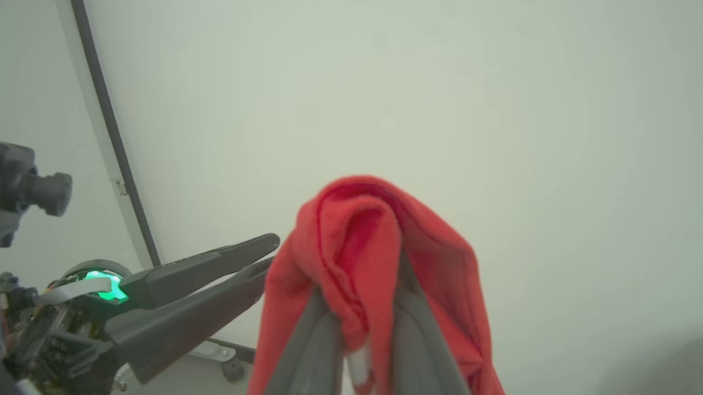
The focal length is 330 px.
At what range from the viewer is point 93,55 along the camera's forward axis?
0.74 m

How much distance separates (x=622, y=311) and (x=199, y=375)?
0.96 meters

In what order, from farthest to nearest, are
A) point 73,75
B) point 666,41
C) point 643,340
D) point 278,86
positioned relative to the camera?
1. point 73,75
2. point 278,86
3. point 643,340
4. point 666,41

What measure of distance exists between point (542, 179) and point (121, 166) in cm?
87.6

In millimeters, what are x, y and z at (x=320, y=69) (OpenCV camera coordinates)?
(-48, -204, 561)

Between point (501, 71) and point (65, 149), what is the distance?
81.5 centimetres

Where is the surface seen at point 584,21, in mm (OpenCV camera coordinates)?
(278, -213, 387)

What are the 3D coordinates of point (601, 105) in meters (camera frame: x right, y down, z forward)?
(0.313, -0.117, 0.396)

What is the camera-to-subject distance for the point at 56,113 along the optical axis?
2.273ft

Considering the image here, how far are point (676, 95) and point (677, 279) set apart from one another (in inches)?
9.51

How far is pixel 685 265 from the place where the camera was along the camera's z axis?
38.2 centimetres

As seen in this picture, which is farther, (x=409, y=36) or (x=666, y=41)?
(x=409, y=36)

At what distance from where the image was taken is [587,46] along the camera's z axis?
1.281 ft

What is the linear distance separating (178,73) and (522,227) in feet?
2.26

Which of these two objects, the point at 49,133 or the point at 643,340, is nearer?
the point at 643,340

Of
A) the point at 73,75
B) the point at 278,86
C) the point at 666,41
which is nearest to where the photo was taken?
the point at 666,41

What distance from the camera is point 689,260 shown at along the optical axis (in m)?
0.38

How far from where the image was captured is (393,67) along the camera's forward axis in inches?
19.94

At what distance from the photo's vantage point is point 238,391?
2.563 feet

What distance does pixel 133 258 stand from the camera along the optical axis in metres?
0.81

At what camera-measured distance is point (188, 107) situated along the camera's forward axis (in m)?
0.71

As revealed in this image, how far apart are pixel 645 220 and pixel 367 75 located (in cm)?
44.2

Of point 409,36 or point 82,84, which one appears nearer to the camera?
point 409,36
